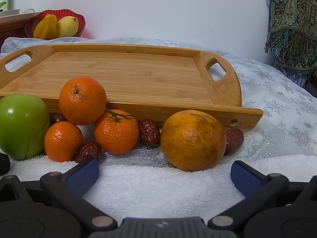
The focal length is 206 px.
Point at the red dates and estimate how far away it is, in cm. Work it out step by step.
Location: (149, 132)
Opposite edges: (148, 119), (151, 147)
Size in pixels = sqrt((151 - 148)^2 + (147 - 119)^2) = 28 px
Physical size ≈ 2.6 cm
Depth = focal length * physical size / size in pixels = 206 * 2.6 / 28 = 19.1 cm
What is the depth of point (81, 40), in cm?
54.1
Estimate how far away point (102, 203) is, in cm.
11.7
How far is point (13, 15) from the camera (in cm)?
49.6
